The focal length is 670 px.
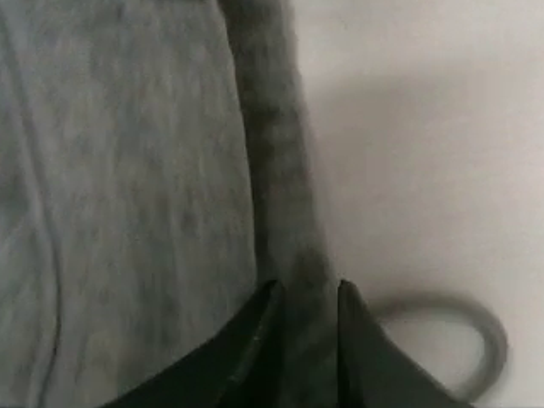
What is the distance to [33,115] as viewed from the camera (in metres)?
0.136

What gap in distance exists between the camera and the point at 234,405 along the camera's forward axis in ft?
0.269

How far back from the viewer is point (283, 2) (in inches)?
5.26

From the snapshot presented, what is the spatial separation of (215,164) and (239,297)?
1.23 inches

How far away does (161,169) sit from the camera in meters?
0.137

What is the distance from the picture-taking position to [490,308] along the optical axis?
0.163m

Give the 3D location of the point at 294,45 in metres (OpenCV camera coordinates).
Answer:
(0.005, -0.032, 0.137)

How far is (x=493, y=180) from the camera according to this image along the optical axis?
0.485 feet

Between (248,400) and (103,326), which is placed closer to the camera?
(248,400)

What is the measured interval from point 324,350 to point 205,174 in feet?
0.183

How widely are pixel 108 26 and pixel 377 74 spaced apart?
0.176 ft

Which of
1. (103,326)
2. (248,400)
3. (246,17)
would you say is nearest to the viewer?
(248,400)

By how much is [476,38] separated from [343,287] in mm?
58

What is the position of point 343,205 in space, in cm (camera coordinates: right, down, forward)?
(1.7, 0.0, 15.3)

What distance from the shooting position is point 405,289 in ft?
0.532

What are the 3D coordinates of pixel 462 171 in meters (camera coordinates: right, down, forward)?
(0.043, -0.007, 0.147)

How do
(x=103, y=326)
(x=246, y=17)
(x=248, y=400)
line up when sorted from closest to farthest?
(x=248, y=400) < (x=246, y=17) < (x=103, y=326)

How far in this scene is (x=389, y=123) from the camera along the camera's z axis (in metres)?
0.143

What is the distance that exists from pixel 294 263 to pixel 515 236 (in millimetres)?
53

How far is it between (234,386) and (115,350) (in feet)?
0.256

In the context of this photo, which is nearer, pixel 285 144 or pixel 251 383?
pixel 251 383

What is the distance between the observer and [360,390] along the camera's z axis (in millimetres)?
86
